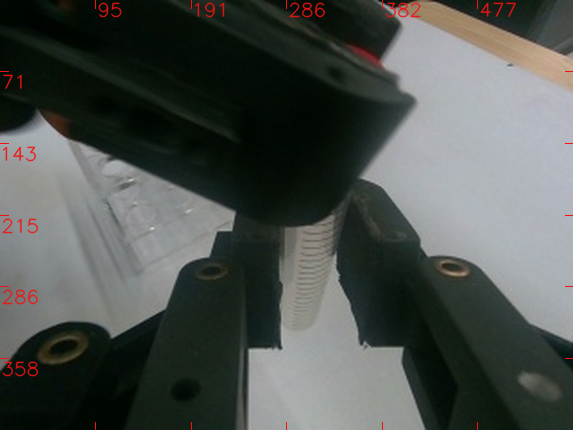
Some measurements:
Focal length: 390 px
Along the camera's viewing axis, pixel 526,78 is 369 millimetres out.
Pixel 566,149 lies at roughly 303 millimetres from the camera.
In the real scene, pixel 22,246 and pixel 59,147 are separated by 96 millimetres, point to point.
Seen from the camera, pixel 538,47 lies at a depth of 446 millimetres.
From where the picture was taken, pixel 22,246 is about 244 millimetres away.
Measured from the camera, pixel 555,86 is 359 millimetres away.
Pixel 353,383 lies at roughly 192 millimetres from the camera.
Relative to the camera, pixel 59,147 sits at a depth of 305 millimetres.
